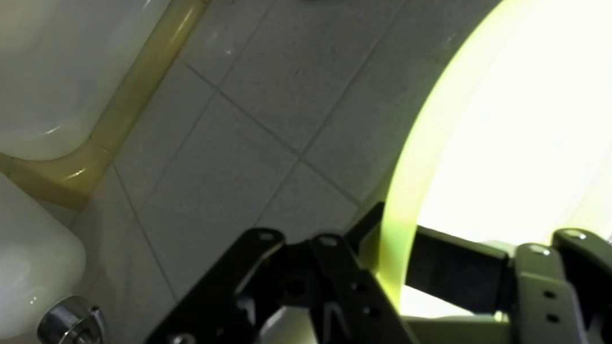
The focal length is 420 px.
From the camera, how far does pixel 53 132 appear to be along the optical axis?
0.354 metres

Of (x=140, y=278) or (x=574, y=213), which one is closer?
(x=574, y=213)

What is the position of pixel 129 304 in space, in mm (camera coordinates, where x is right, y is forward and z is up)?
(-113, 265, -85)

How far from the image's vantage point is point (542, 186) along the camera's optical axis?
175 mm

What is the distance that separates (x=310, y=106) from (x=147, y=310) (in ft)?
0.512

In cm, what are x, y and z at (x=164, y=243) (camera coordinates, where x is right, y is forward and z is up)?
(-9.0, 26.4, -4.5)

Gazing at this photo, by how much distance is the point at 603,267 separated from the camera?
0.351ft

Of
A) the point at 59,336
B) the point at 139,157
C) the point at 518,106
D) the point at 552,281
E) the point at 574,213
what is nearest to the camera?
the point at 552,281

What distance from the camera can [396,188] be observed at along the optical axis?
0.122 metres

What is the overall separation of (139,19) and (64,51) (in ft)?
0.232

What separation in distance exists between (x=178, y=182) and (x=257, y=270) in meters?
0.187

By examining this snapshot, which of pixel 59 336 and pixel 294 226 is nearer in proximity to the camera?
pixel 294 226

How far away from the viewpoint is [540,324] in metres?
0.082

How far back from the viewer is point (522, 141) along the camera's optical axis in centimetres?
16.3

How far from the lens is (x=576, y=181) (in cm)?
18.0

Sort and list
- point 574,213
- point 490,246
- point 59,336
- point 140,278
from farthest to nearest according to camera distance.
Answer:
point 140,278 > point 59,336 > point 574,213 > point 490,246

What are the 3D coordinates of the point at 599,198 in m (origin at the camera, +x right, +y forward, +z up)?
(0.128, 0.184, -0.012)

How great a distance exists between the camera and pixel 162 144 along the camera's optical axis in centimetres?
31.3

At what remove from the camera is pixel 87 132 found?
364mm

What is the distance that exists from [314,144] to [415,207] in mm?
99

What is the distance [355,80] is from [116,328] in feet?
0.700

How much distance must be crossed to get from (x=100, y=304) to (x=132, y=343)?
5.6 cm

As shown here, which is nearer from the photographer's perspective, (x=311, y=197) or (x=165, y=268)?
(x=311, y=197)
